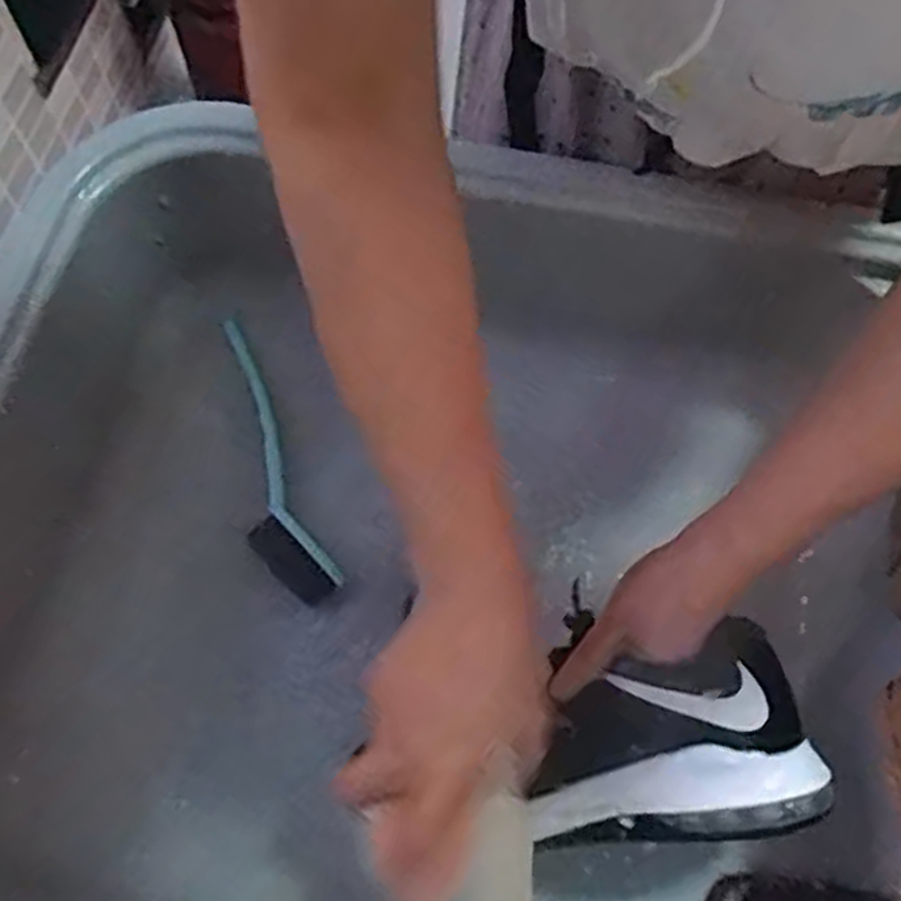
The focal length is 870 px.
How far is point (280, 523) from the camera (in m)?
0.63
